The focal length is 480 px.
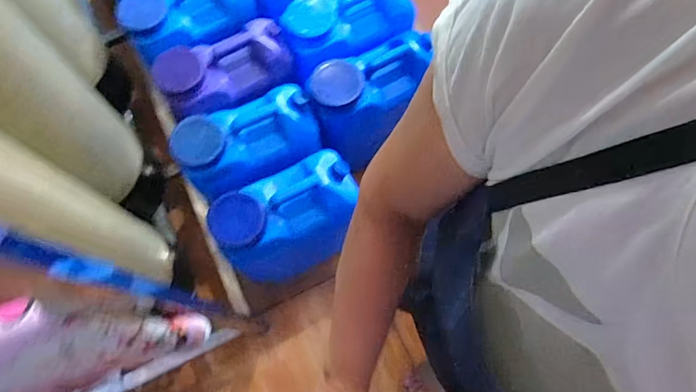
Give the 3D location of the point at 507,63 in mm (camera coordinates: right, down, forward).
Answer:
(74, -61, 221)

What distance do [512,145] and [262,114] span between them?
906 millimetres

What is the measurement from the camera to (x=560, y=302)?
24.1 centimetres

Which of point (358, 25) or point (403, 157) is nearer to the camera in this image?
point (403, 157)

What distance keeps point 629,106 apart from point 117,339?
0.58m

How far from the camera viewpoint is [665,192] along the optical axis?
0.606 ft

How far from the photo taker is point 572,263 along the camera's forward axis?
0.733 feet

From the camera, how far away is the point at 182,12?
119.3cm

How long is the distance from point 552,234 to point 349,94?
0.92 metres

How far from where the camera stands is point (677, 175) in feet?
0.59

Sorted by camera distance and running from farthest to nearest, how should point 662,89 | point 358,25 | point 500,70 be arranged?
point 358,25
point 500,70
point 662,89

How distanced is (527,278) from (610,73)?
0.11 meters

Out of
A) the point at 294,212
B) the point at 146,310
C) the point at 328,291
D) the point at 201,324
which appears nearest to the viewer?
the point at 146,310

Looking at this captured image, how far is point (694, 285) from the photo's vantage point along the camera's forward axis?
17.9cm

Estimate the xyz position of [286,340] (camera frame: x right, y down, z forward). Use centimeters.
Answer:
(-17.3, 40.7, 134.0)

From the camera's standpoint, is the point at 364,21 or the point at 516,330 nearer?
the point at 516,330

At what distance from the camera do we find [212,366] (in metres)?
1.30

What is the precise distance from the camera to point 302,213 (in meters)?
1.05

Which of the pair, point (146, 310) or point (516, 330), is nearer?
point (516, 330)

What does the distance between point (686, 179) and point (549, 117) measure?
0.06 m

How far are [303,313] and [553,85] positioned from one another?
1.24 metres

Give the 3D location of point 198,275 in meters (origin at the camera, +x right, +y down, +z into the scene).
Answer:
(-0.429, 0.228, 1.366)

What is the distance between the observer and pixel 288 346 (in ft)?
4.38
